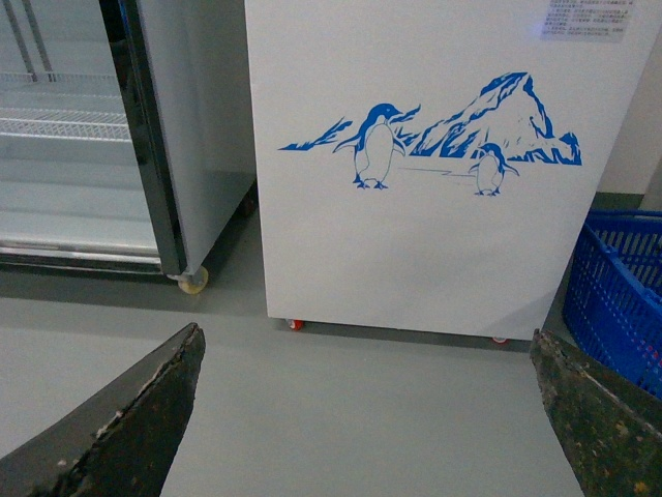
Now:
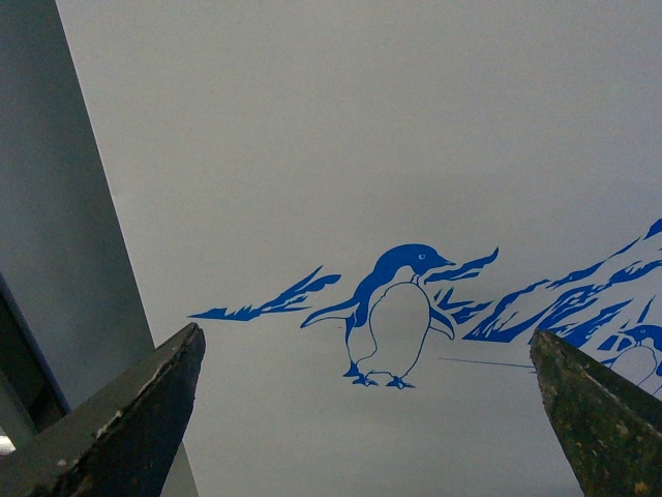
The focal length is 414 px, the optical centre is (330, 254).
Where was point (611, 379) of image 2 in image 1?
on the gripper
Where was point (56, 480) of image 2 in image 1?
on the gripper
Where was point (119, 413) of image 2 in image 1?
on the gripper
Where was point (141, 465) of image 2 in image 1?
on the gripper
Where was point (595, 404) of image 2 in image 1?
on the gripper
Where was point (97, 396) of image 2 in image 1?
on the gripper
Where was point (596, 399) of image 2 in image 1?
on the gripper
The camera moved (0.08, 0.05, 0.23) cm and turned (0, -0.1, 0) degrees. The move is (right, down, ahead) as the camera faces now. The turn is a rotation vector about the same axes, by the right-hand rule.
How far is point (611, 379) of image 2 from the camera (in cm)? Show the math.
In image 1: it moves with the camera, so can't triangulate
Estimated depth ≈ 7.9 cm
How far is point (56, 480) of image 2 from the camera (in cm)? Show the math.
In image 1: it moves with the camera, so can't triangulate
Estimated depth ≈ 5.6 cm
